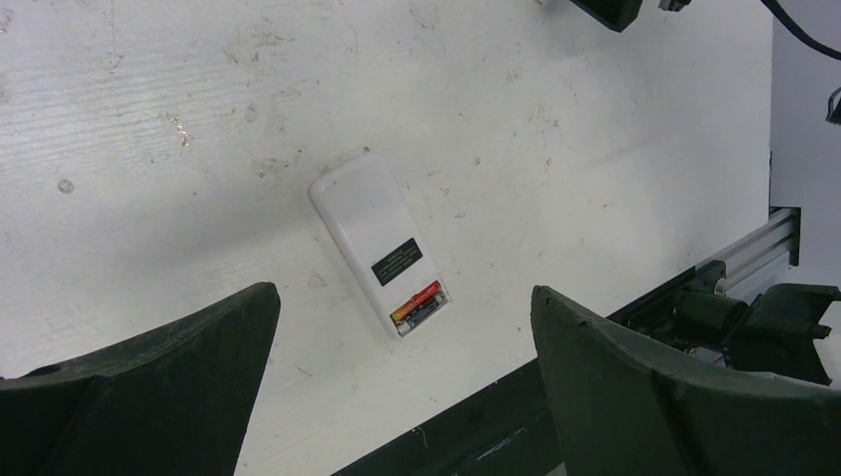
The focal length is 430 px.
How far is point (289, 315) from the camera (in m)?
0.283
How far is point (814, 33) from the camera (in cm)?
54.8
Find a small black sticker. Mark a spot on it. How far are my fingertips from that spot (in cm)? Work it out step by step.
Where the fingertips would meet: pixel (403, 292), depth ≈ 14.9 cm
Small black sticker: pixel (404, 257), depth ≈ 29.9 cm
Ahead = object depth - fingertip depth = 29.9 - 14.9 = 15.0 cm
Right of the fingertips ≈ -0.5 cm
Down from the fingertips ≈ -0.7 cm
Distance = √(ahead² + right² + down²) = √(15.0² + (-0.5)² + (-0.7)²) = 15.0 cm
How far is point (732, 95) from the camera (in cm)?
50.8
